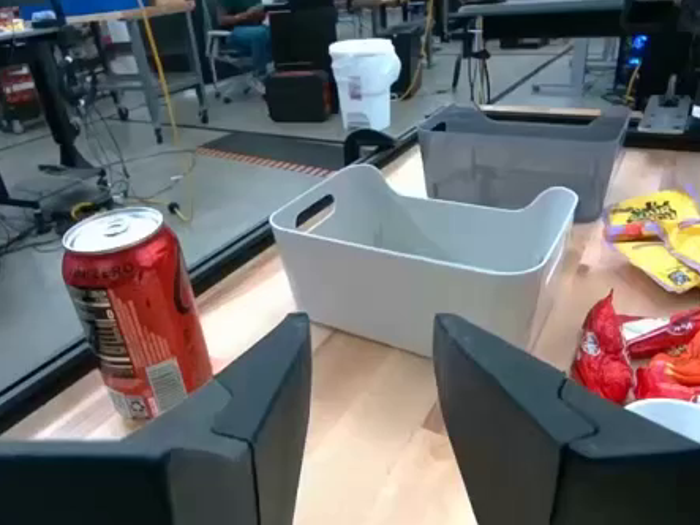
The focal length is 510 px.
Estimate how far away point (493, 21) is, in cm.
104.7
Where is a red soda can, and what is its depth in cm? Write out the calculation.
Pixel: (124, 264)
Endpoints: (86, 331), (192, 290)
Size in the image = √((192 − 86)² + (331 − 290)²) = 114 px
True size ≈ 6.1 cm
Depth = focal length × true size ÷ size in the image = 510 × 6.1 ÷ 114 = 27.3 cm
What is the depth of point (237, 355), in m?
0.370
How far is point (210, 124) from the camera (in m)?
4.530
